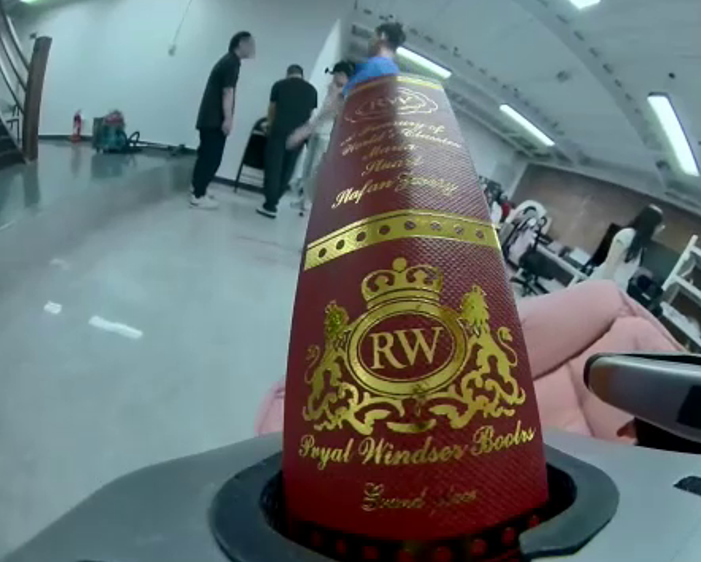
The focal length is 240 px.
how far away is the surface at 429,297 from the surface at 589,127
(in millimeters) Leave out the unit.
4580

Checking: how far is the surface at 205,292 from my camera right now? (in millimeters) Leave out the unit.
1239

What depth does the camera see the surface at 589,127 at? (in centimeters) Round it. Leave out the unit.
213

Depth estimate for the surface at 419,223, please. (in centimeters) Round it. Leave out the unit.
7

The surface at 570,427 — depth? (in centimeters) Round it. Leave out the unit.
27

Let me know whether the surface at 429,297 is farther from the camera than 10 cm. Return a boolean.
false

